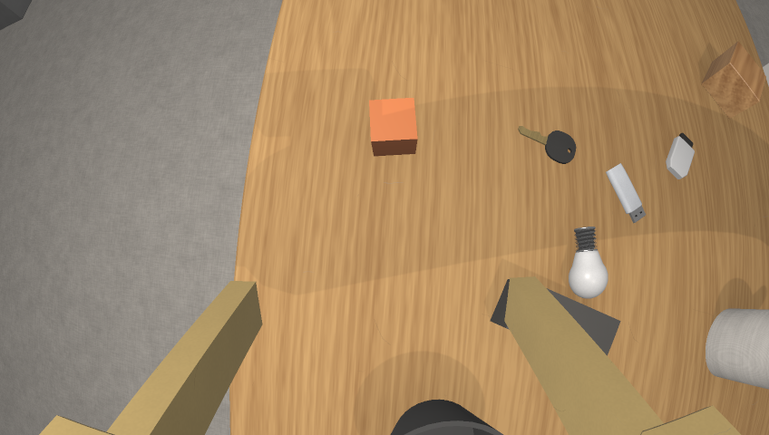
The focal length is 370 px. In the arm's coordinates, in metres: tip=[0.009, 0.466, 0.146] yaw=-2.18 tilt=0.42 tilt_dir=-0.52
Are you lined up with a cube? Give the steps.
Cube: at (393, 126)
Going straight down, the gripper lands at: (390, 290)
Error right in the image: about 0.004 m
Error up in the image: about 0.106 m
Image right, in the arm's axes = (cos(yaw), sin(yaw)) = (cos(-2.18), sin(-2.18)) = (-0.572, -0.820)
Image up, in the arm's axes = (-sin(yaw), cos(yaw)) = (0.820, -0.572)
Move = error right * image right + error up * image up = 0.004 * (-0.572, -0.820) + 0.106 * (0.820, -0.572) = (0.085, -0.064) m
New position = tip + move = (0.009, 0.466) + (0.085, -0.064) = (0.094, 0.402) m
Length of the move = sqrt(0.085^2 + (-0.064)^2) = 0.106 m
Lined up (within 0.02 m)? 0.106 >= 0.02, so no
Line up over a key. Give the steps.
Key: at (553, 144)
Going straight down, the gripper lands at: (390, 290)
Error right in the image: about 0.126 m
Error up in the image: about 0.105 m
Image right, in the arm's axes = (cos(yaw), sin(yaw)) = (cos(-2.18), sin(-2.18)) = (-0.572, -0.820)
Image up, in the arm's axes = (-sin(yaw), cos(yaw)) = (0.820, -0.572)
Move = error right * image right + error up * image up = 0.126 * (-0.572, -0.820) + 0.105 * (0.820, -0.572) = (0.014, -0.163) m
New position = tip + move = (0.009, 0.466) + (0.014, -0.163) = (0.023, 0.303) m
Length of the move = sqrt(0.014^2 + (-0.163)^2) = 0.164 m
Already lined up (within 0.02 m)? 0.164 >= 0.02, so no
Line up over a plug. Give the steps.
Plug: at (626, 192)
Going straight down, the gripper lands at: (390, 290)
Error right in the image: about 0.186 m
Error up in the image: about 0.066 m
Image right, in the arm's axes = (cos(yaw), sin(yaw)) = (cos(-2.18), sin(-2.18)) = (-0.572, -0.820)
Image up, in the arm's axes = (-sin(yaw), cos(yaw)) = (0.820, -0.572)
Move = error right * image right + error up * image up = 0.186 * (-0.572, -0.820) + 0.066 * (0.820, -0.572) = (-0.052, -0.190) m
New position = tip + move = (0.009, 0.466) + (-0.052, -0.190) = (-0.043, 0.276) m
Length of the move = sqrt((-0.052)^2 + (-0.190)^2) = 0.197 m
Already lined up (within 0.02 m)? 0.197 >= 0.02, so no
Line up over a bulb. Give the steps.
Bulb: at (587, 265)
Going straight down, the gripper lands at: (390, 290)
Error right in the image: about 0.134 m
Error up in the image: about 0.011 m
Image right, in the arm's axes = (cos(yaw), sin(yaw)) = (cos(-2.18), sin(-2.18)) = (-0.572, -0.820)
Image up, in the arm's axes = (-sin(yaw), cos(yaw)) = (0.820, -0.572)
Move = error right * image right + error up * image up = 0.134 * (-0.572, -0.820) + 0.011 * (0.820, -0.572) = (-0.068, -0.116) m
New position = tip + move = (0.009, 0.466) + (-0.068, -0.116) = (-0.059, 0.350) m
Length of the move = sqrt((-0.068)^2 + (-0.116)^2) = 0.134 m
Already lined up (within 0.02 m)? 0.134 >= 0.02, so no
